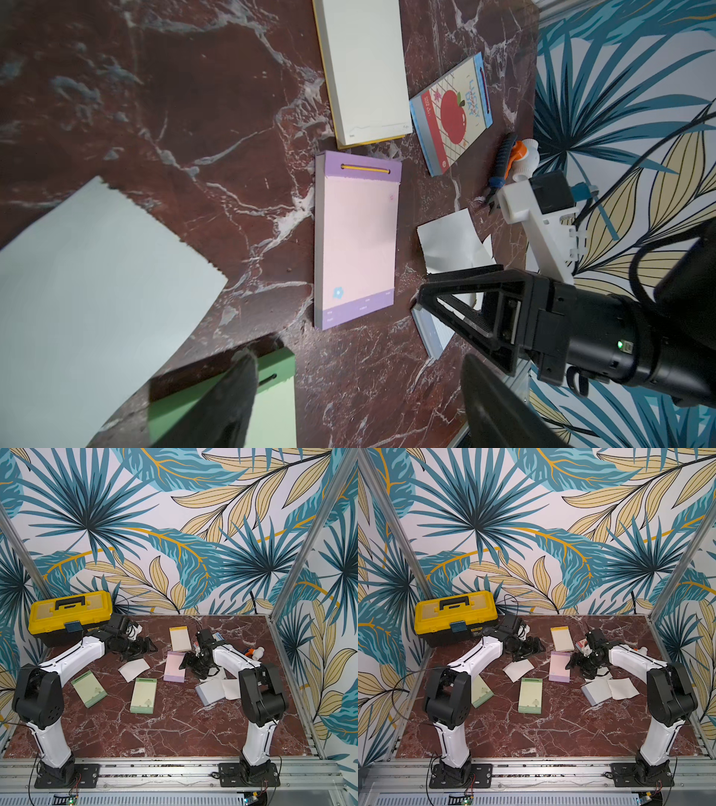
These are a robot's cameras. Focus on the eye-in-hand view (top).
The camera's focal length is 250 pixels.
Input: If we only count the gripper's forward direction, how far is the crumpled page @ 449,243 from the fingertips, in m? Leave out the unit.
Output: 0.227
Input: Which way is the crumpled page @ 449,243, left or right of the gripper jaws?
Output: right
